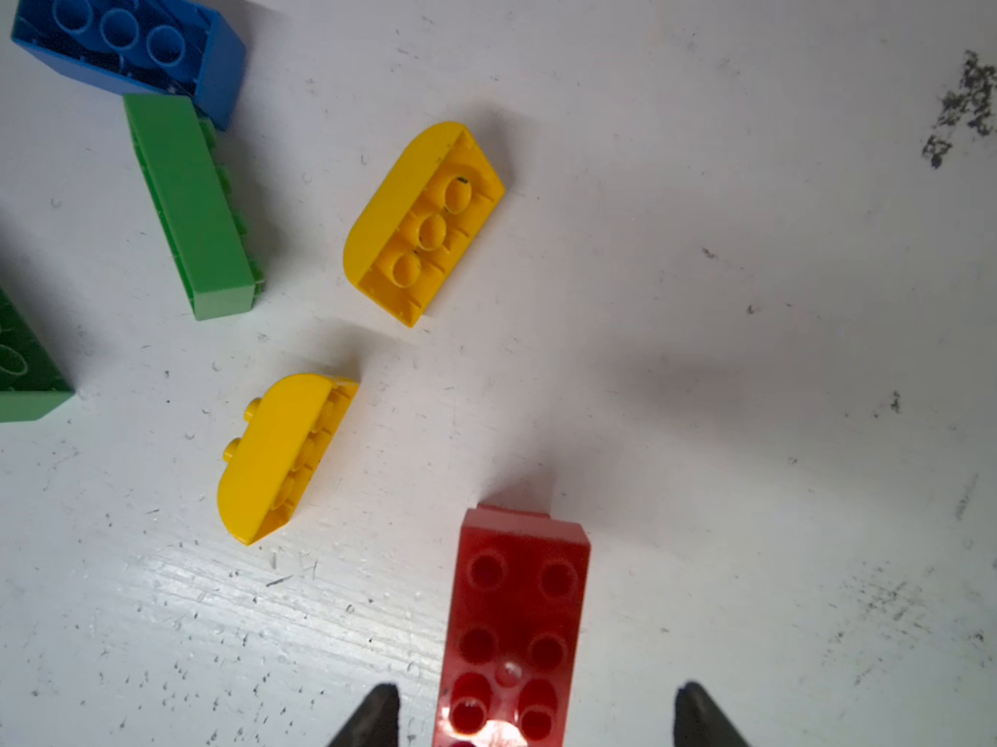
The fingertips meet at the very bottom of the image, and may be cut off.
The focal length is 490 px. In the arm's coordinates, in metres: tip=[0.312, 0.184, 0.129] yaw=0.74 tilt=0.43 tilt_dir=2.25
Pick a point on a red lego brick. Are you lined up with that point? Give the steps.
Red lego brick: at (524, 555)
Where the gripper would land: (538, 654)
Gap right in the picture ≈ -0.003 m
Gap up in the picture ≈ 0.022 m
Picture right, in the arm's axes = (cos(yaw), sin(yaw)) = (cos(0.74), sin(0.74)) = (0.738, 0.674)
Picture up, in the arm's axes = (-sin(yaw), cos(yaw)) = (-0.674, 0.738)
Move = gap right × picture right + gap up × picture up = -0.003 × (0.738, 0.674) + 0.022 × (-0.674, 0.738) = (-0.017, 0.014) m
New position = tip + move = (0.312, 0.184) + (-0.017, 0.014) = (0.295, 0.198) m
Distance to move = √((-0.017)² + 0.014²) = 0.022 m
Lined up (within 0.02 m)? 0.022 ≥ 0.02, so no
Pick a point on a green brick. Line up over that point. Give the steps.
Green brick: at (175, 137)
Where the gripper would land: (538, 654)
Gap right in the picture ≈ -0.123 m
Gap up in the picture ≈ 0.140 m
Picture right, in the arm's axes = (cos(yaw), sin(yaw)) = (cos(0.74), sin(0.74)) = (0.738, 0.674)
Picture up, in the arm's axes = (-sin(yaw), cos(yaw)) = (-0.674, 0.738)
Move = gap right × picture right + gap up × picture up = -0.123 × (0.738, 0.674) + 0.140 × (-0.674, 0.738) = (-0.185, 0.020) m
New position = tip + move = (0.312, 0.184) + (-0.185, 0.020) = (0.127, 0.204) m
Distance to move = √((-0.185)² + 0.020²) = 0.186 m
Lined up before moving (within 0.02 m)? 0.186 ≥ 0.02, so no
